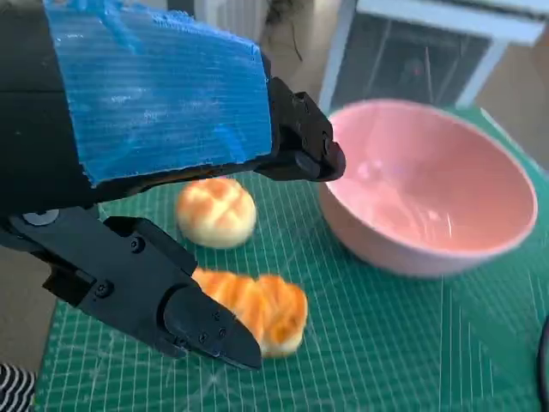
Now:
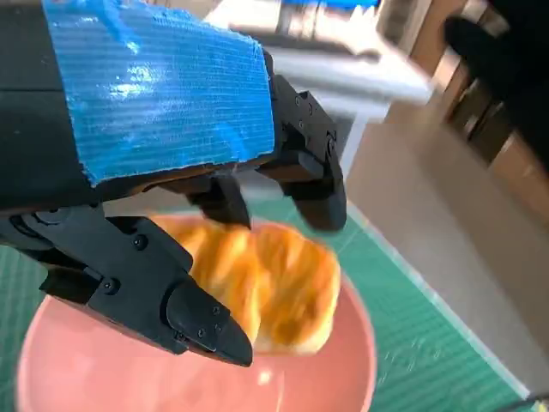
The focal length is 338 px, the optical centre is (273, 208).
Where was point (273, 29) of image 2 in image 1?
out of view
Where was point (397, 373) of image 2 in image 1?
[530, 245]
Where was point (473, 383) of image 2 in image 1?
out of view
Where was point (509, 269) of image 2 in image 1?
out of view
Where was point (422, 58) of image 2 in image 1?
out of view
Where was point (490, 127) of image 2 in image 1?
out of view
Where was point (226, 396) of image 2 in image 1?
[402, 230]
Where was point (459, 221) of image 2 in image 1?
out of view
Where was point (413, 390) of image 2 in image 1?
[543, 258]
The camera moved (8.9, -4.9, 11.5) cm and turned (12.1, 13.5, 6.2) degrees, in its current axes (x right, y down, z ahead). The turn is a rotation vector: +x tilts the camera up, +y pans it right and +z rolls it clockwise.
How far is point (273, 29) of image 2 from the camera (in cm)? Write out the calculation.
In image 1: out of view, so can't triangulate
Depth ≈ 105.3 cm
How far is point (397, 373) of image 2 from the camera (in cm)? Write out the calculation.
In image 1: (530, 245)
Lens distortion: small
Without the rotation = (530, 245) rotated by (-12.1, -13.5, -6.2) degrees = (434, 288)
Parallax in y = 288 - 373 = -85 px
Pixels from centre = 288 - 208 = 80 px
Depth = (focal length * move down - pixels from centre * move ahead) / parallax = (338 * (-4.9) - 80 * 11.5) / (-85) = (-1656.2 - 920) / (-85) = -2576.2 / (-85) = 30.3 cm
